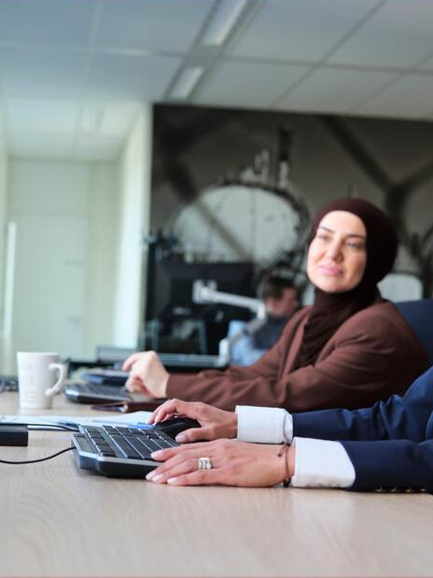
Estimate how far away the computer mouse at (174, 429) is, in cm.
136.1
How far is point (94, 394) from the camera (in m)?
2.041
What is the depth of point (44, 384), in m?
1.827
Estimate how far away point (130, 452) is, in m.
1.086
